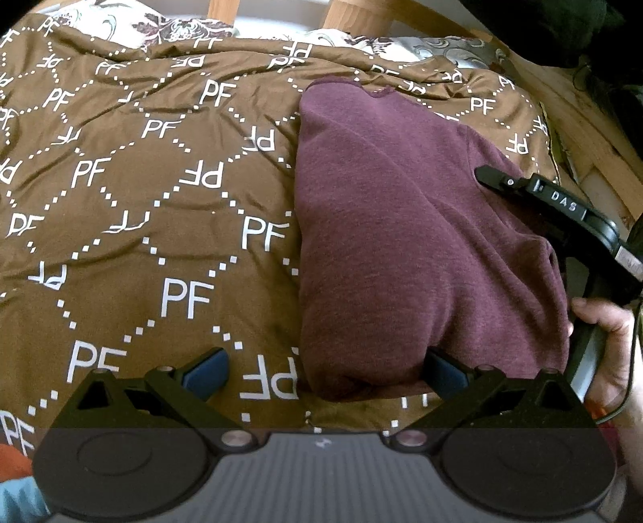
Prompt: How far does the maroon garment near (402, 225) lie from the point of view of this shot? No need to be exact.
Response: roughly 15 cm

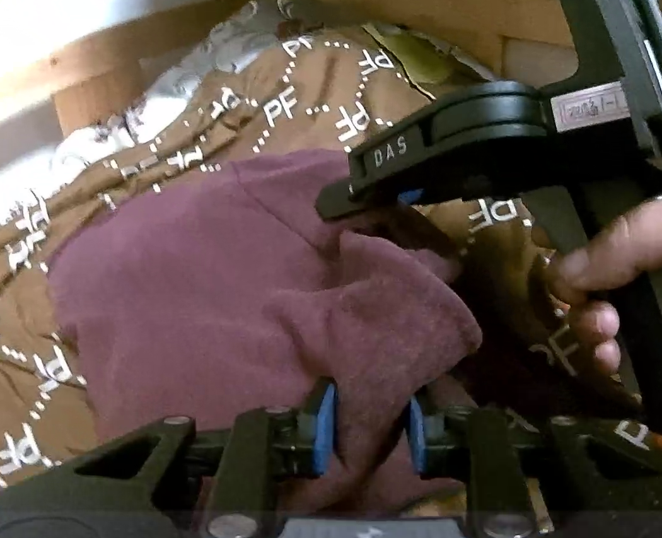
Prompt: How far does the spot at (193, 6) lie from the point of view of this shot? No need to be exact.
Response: roughly 52 cm

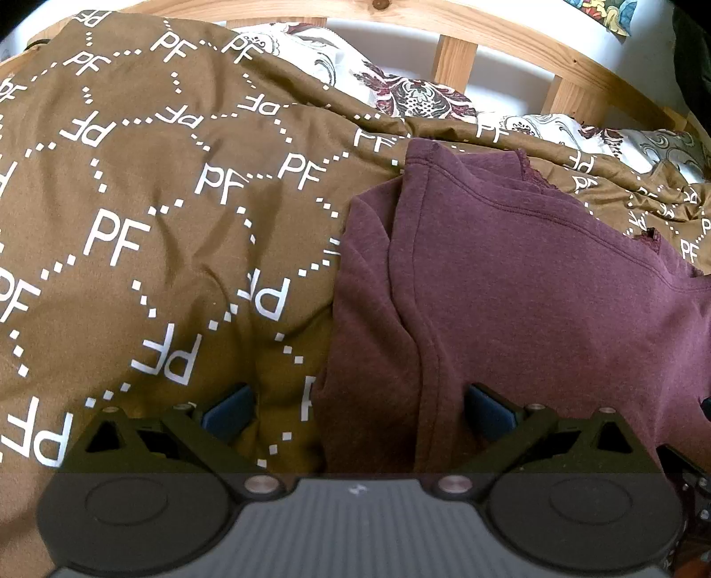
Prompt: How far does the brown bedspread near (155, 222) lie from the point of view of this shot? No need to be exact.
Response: roughly 14 cm

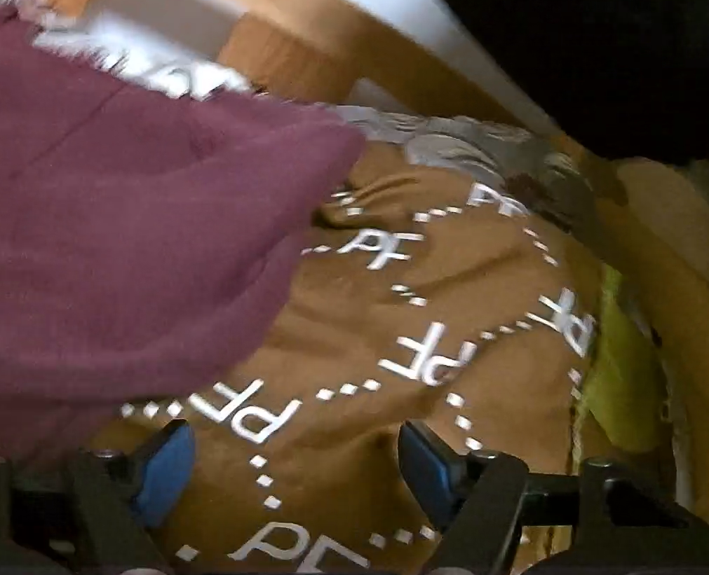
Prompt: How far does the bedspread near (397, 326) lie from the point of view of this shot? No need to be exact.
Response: roughly 21 cm

